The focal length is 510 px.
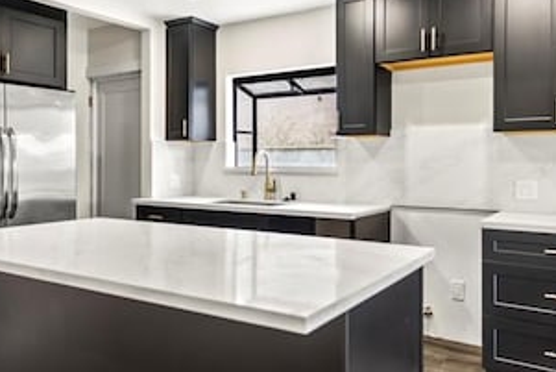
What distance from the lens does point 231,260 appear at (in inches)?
70.6

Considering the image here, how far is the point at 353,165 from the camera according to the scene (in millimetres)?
3929

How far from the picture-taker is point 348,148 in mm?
3949

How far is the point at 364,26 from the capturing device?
3447 mm

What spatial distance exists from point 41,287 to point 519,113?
2.61m

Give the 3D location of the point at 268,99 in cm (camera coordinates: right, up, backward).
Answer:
(-7, 78, -446)

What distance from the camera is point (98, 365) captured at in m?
2.01

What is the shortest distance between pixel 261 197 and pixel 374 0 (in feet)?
6.24

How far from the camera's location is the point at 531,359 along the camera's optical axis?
267 cm

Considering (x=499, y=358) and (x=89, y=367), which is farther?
(x=499, y=358)

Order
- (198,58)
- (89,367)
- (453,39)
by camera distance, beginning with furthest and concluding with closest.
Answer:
(198,58), (453,39), (89,367)

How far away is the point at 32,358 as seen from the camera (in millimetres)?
2242

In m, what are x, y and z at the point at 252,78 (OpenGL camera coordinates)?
(-0.22, 0.98, -4.55)

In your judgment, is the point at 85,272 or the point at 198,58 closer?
the point at 85,272

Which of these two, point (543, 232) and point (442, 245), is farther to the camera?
point (442, 245)

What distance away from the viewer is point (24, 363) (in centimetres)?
228

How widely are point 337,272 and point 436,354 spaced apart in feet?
7.18

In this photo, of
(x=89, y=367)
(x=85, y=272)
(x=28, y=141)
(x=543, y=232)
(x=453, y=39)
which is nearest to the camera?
(x=85, y=272)

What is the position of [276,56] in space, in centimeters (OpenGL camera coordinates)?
(0, 112, -431)

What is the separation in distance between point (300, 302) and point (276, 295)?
3.6 inches

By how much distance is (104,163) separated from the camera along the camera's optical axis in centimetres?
543

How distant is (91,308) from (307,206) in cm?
210

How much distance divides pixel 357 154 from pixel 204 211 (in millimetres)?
1288
